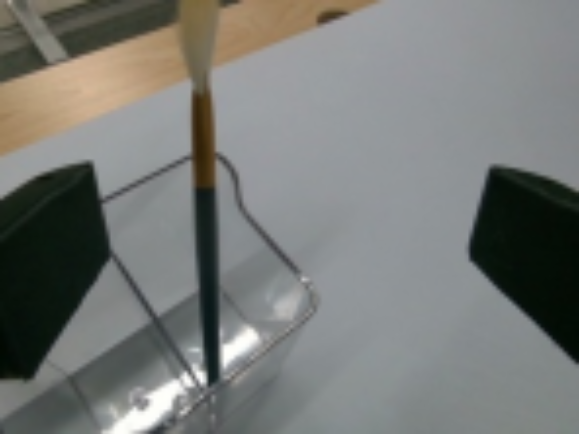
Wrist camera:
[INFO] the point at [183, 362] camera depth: 4.3 in
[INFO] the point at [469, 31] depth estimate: 15.1 in
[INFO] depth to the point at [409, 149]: 11.3 in
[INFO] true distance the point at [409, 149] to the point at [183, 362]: 9.1 in
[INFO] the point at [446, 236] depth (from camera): 9.8 in
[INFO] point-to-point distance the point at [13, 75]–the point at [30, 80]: 44.9 in
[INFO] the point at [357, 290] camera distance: 8.7 in
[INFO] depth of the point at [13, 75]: 46.3 in
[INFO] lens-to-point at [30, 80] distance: 12.1 in
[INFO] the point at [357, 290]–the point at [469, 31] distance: 12.0 in
